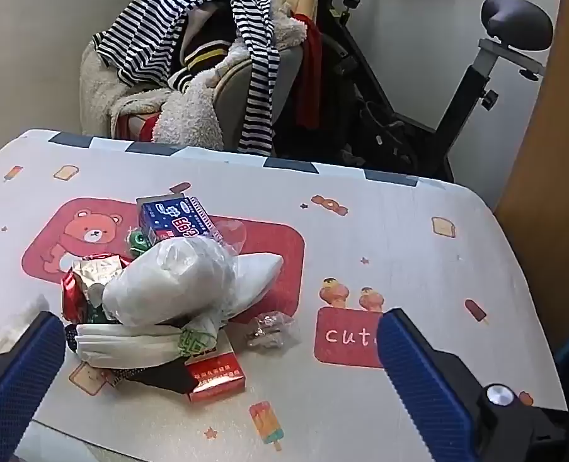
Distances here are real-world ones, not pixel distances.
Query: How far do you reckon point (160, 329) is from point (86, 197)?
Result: The distance is about 33.8 cm.
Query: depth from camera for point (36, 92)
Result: Depth: 99.8 cm.
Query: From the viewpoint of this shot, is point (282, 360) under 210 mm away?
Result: No.
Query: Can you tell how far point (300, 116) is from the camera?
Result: Looks like 108.5 cm.
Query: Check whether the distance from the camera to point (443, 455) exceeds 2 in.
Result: Yes.
